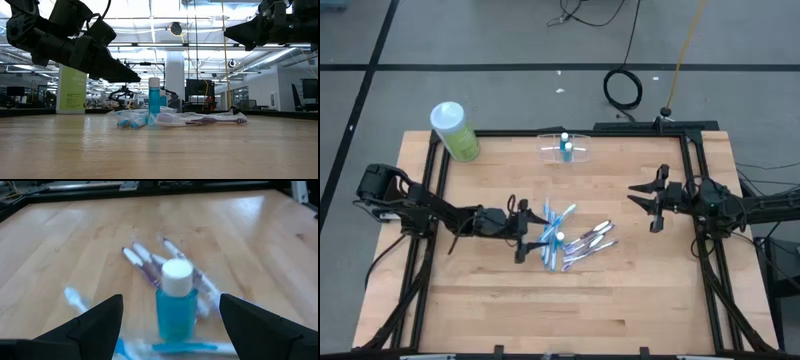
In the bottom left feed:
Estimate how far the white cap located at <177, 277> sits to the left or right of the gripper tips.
It comes to 0.6 cm to the right.
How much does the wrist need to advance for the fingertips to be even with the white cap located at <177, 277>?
Looks like 2.2 cm.
